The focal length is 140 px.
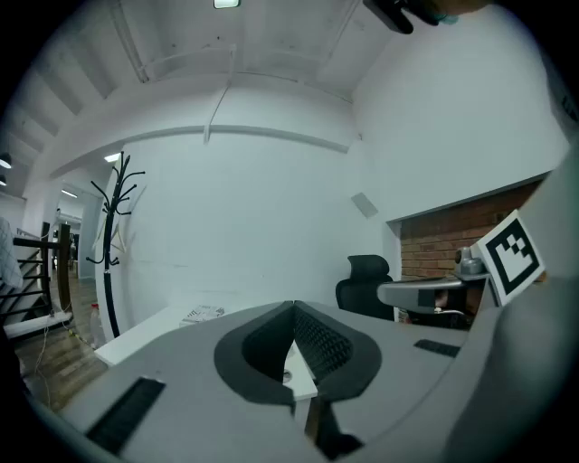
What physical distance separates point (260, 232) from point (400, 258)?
1.142 meters

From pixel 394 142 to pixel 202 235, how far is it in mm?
1632

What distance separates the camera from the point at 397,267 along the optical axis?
95.2 cm

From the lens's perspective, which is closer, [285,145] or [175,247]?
[175,247]

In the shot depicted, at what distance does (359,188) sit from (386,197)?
9.32 inches

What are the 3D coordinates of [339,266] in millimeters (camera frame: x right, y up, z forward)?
(372, -269, 1008)

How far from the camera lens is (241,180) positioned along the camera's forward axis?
931 mm

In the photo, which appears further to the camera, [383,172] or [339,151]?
[339,151]

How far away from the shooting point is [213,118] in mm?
890

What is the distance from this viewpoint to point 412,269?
84.5 centimetres

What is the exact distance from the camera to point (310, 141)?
1111 mm

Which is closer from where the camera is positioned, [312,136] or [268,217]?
[268,217]

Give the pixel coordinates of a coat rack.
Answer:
(108,237)

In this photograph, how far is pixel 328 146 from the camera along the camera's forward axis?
1.148 meters

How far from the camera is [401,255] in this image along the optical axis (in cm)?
96.0

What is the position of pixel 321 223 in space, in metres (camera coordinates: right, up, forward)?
(0.228, 0.059, 1.021)

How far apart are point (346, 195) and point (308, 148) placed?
53.2cm

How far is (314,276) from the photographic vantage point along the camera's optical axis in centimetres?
95.1
